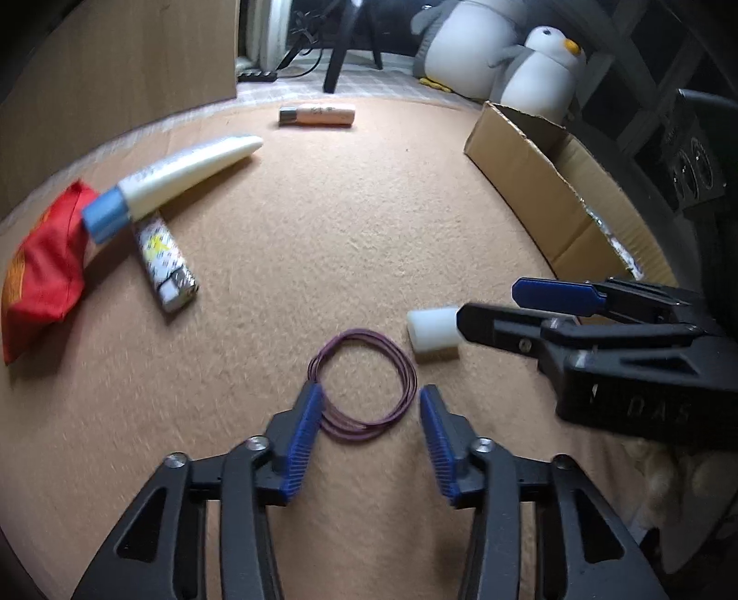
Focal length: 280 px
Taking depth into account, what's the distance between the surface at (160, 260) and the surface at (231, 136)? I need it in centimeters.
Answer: 11.3 cm
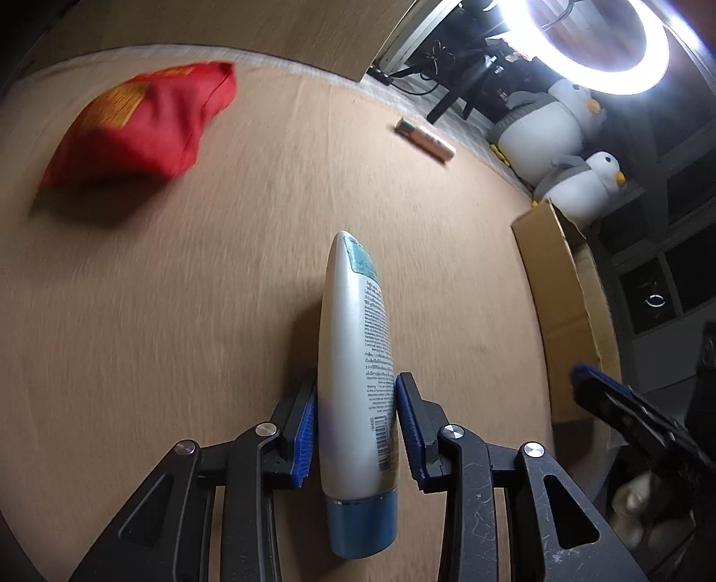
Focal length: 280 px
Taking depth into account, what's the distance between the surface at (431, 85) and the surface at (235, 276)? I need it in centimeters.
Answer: 51.8 cm
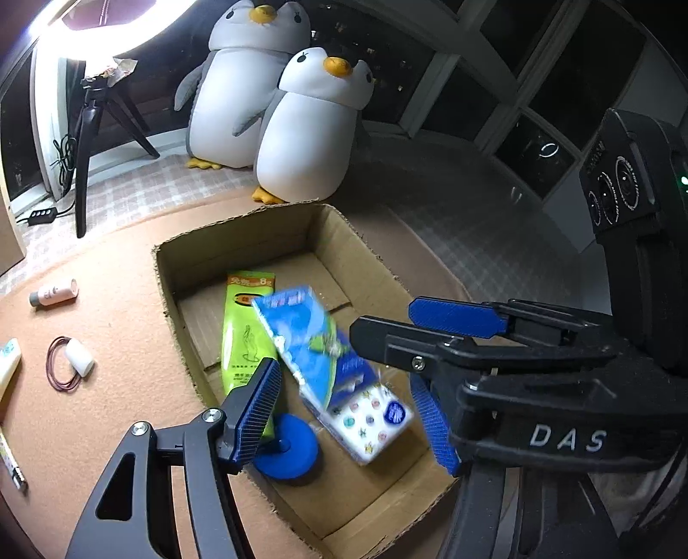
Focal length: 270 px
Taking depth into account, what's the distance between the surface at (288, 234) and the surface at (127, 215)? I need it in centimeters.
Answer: 22.3 cm
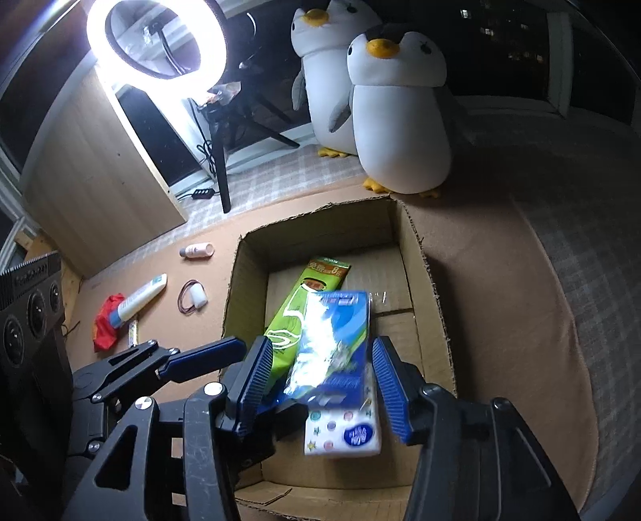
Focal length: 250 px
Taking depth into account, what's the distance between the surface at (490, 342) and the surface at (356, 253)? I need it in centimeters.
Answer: 16.9 cm
